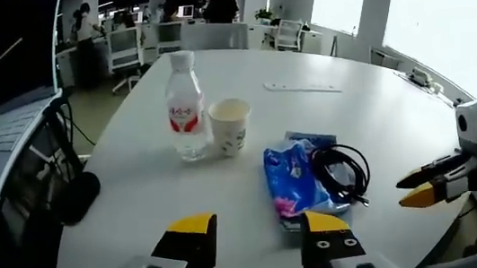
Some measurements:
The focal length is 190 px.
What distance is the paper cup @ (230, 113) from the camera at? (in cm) 30.9 cm
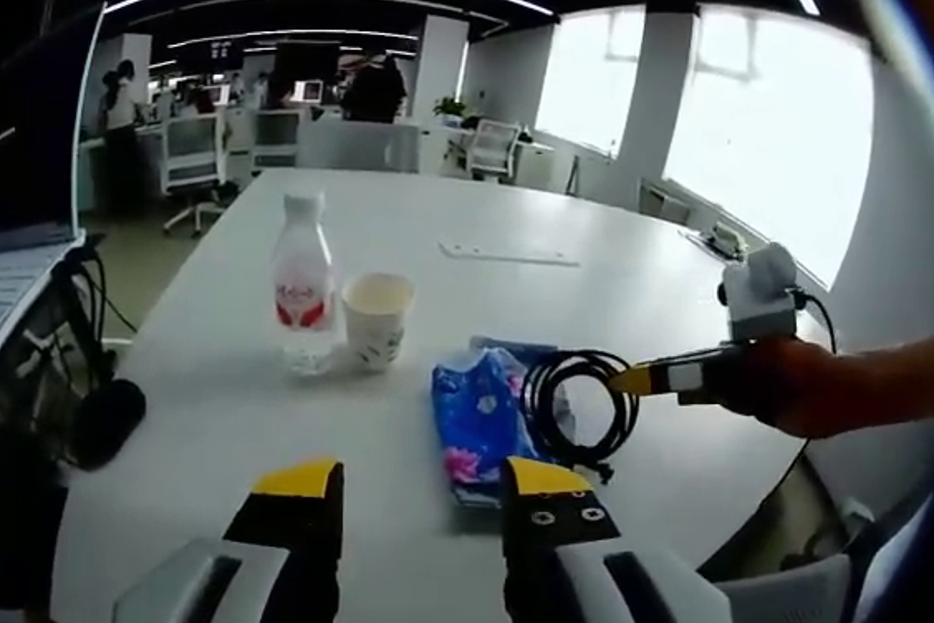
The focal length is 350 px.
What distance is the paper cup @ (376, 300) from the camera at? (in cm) 33.3 cm
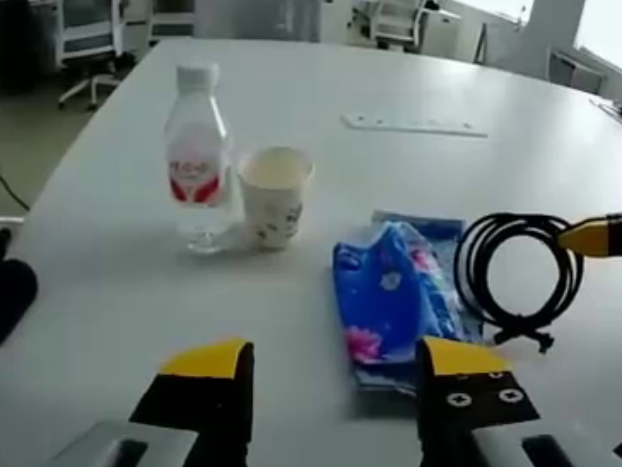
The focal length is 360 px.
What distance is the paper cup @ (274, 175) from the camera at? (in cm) 32.8 cm
